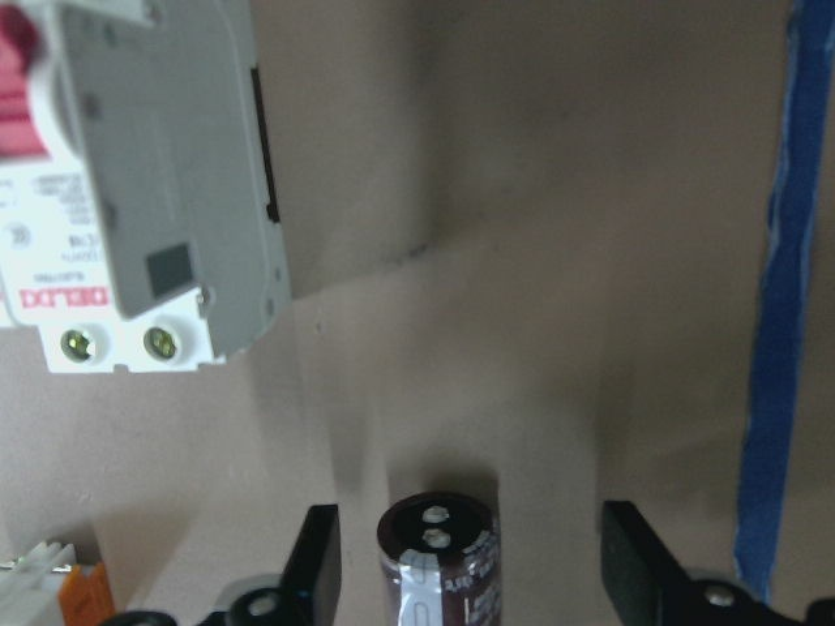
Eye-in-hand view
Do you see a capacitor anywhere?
Yes

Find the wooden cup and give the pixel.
Not found

